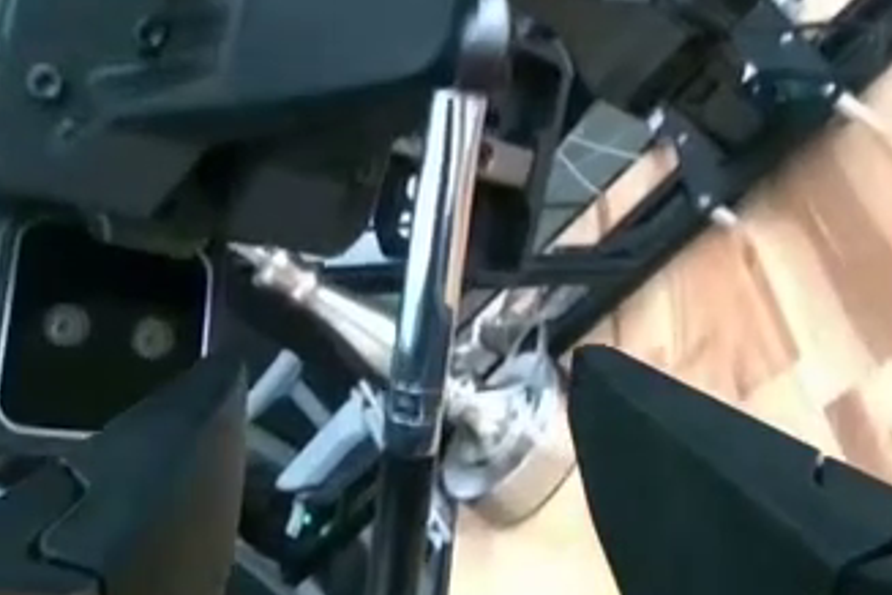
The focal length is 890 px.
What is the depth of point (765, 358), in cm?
50.3
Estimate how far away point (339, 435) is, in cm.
125.8
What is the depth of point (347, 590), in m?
1.424
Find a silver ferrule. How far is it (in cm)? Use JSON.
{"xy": [426, 317], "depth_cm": 10.5}
